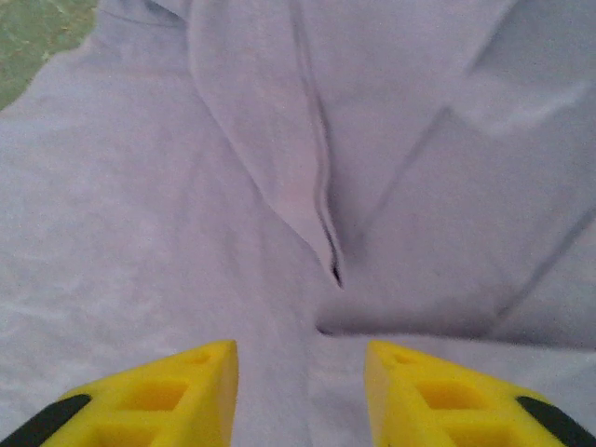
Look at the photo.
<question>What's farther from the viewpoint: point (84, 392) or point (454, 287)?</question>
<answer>Point (454, 287)</answer>
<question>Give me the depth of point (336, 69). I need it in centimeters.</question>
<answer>17.5 cm</answer>
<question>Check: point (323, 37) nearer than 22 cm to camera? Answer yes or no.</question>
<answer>Yes</answer>
